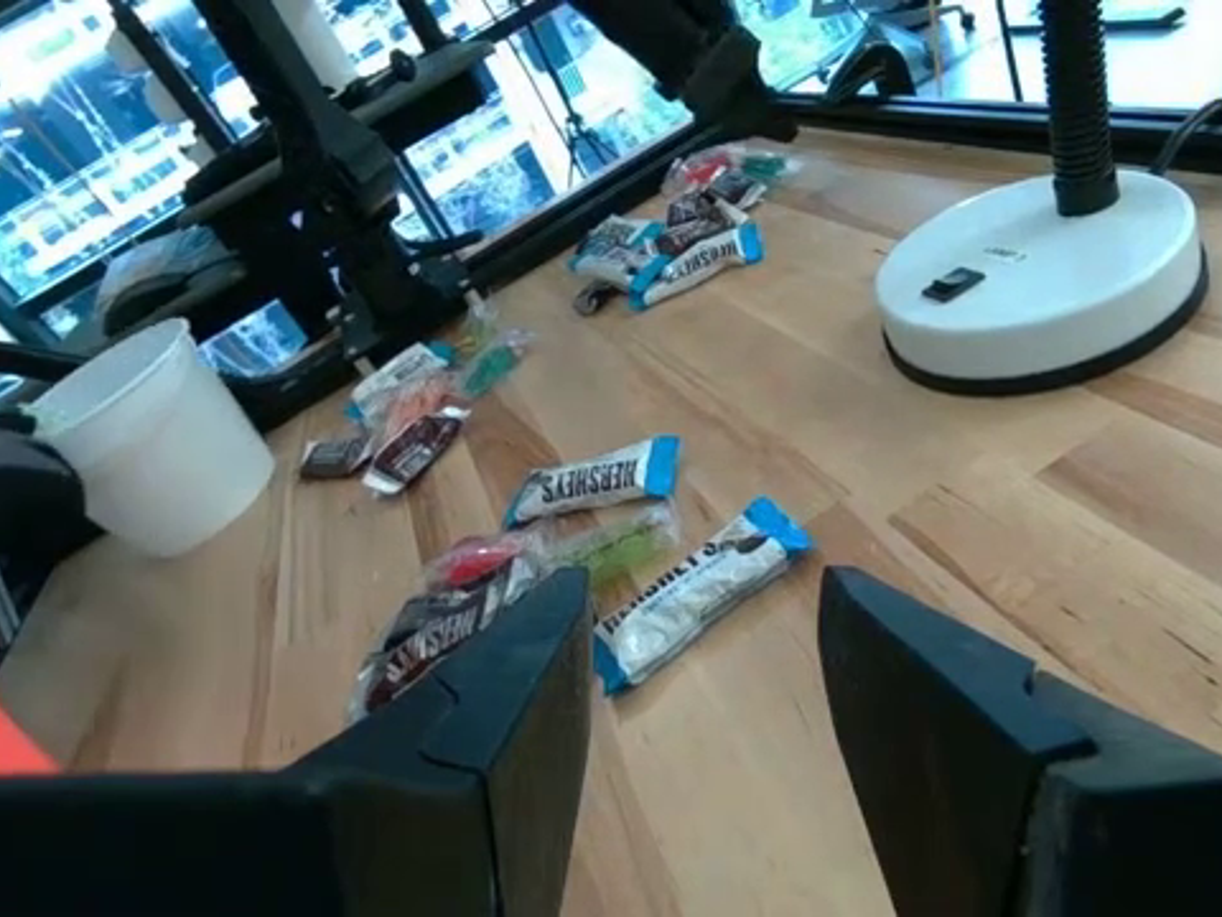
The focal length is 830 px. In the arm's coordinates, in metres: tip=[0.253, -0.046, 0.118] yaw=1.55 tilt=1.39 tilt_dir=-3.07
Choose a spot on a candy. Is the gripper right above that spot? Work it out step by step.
Candy: at (642, 635)
Going straight down, the gripper lands: below the picture
Gap right in the picture ≈ -0.066 m
Gap up in the picture ≈ 0.132 m
Picture right, in the arm's axes = (cos(yaw), sin(yaw)) = (cos(1.55), sin(1.55)) = (0.021, 1.000)
Picture up, in the arm's axes = (-sin(yaw), cos(yaw)) = (-1.000, 0.021)
Move = gap right · picture right + gap up · picture up = -0.066 · (0.021, 1.000) + 0.132 · (-1.000, 0.021) = (-0.133, -0.063) m
Target = tip + move = (0.253, -0.046) + (-0.133, -0.063) = (0.120, -0.109) m
Distance to move = √((-0.133)² + (-0.063)²) = 0.147 m
Lined up (within 0.02 m)? 0.147 ≥ 0.02, so no
